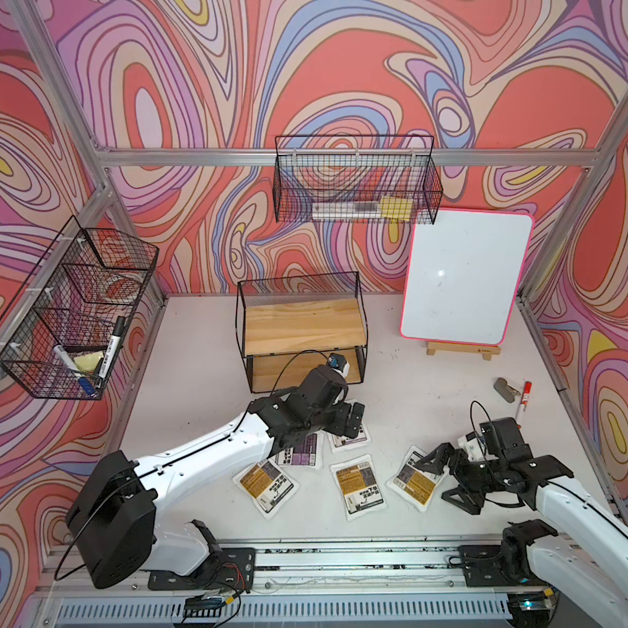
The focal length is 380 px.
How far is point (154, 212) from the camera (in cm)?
103.5
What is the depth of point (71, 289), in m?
0.792
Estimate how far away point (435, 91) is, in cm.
83.9
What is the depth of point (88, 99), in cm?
82.4
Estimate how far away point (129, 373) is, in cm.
108.5
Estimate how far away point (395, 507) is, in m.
0.827
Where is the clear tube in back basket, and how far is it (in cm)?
(328, 210), 83.1 cm
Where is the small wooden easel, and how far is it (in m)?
(486, 351), 1.030 m
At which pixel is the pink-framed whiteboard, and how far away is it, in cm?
(466, 269), 95.8 cm
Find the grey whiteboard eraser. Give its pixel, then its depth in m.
(501, 384), 1.001 m
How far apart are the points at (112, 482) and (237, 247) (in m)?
0.822
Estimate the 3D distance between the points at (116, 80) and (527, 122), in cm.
91.0
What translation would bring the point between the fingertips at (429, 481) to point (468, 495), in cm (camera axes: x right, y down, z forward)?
5.1, -0.6, -8.5
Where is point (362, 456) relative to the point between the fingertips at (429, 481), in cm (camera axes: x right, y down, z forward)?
-13.7, -3.0, 7.2
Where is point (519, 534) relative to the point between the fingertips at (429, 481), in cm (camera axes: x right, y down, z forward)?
11.4, 3.0, -15.5
